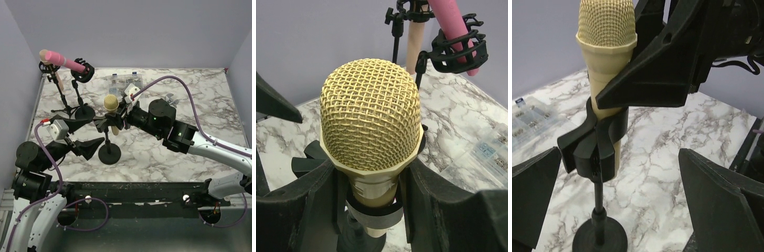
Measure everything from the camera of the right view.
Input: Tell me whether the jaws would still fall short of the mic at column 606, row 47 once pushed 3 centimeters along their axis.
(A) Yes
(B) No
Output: (A) Yes
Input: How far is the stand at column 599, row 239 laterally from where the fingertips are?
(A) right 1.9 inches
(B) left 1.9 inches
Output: (B) left 1.9 inches
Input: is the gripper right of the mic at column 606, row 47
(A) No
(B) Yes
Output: (B) Yes
